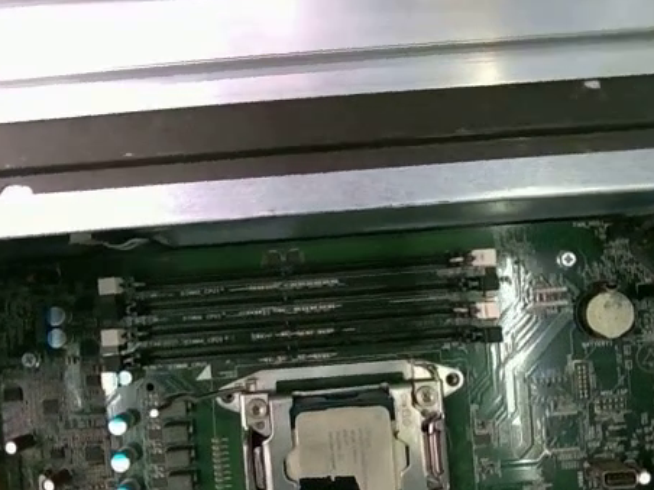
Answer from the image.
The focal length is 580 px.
Input: i need the depth for pixel (340, 271)
Report lengths in centimeters.
Output: Looks like 23.9 centimeters.
Input: Is the separation between pixel (415, 237) and the camera under 52 centimeters? Reply YES or NO.
Output: YES
Input: Pixel (349, 59) is less than 20 centimeters from camera, true? Reply YES or NO.
Output: NO
Input: distance from camera to pixel (534, 247)? Report lengths in centimeters.
Output: 24.6 centimeters, roughly.
